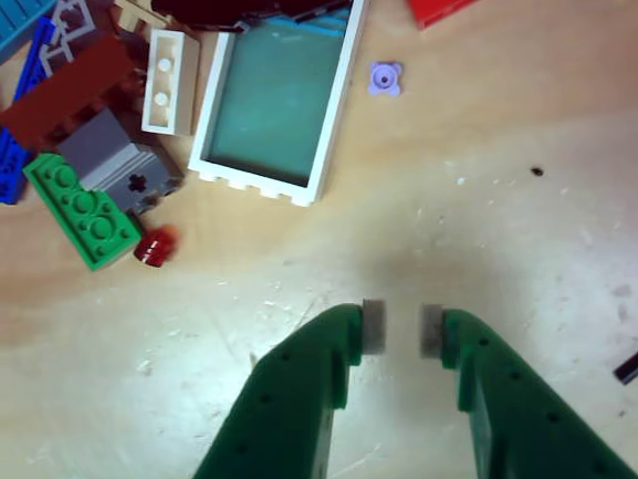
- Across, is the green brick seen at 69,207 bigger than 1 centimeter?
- Yes.
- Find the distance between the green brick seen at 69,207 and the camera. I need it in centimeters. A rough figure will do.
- 17 centimeters.
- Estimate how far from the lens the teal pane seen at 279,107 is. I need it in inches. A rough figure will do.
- 6 inches.
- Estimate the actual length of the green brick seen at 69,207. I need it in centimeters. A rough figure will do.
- 6 centimeters.
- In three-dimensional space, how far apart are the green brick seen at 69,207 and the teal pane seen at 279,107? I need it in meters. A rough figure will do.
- 0.10 meters.
